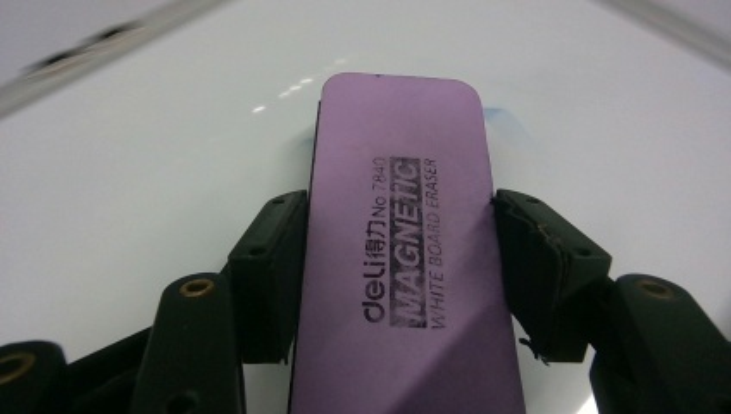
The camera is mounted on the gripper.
Q: Find the distance between the purple whiteboard eraser seen at <400, 259> and the camera. I need it in mm. Reply in plain English.
A: 85 mm, roughly.
Q: Could you estimate how far the point at <347, 192> is from the camera? I need it in mm. Reply in plain English.
A: Its depth is about 91 mm.
Q: Please determine how far apart the point at <369, 356> and the purple whiteboard eraser seen at <400, 259> are. I need it in mm. Reply in plain English.
A: Straight line: 22 mm.
